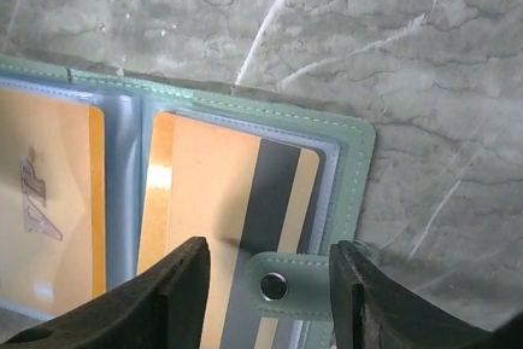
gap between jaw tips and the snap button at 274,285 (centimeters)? approximately 2.4cm
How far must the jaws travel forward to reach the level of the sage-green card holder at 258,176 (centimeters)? approximately 2.1cm
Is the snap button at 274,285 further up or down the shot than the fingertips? down
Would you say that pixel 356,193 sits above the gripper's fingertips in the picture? yes
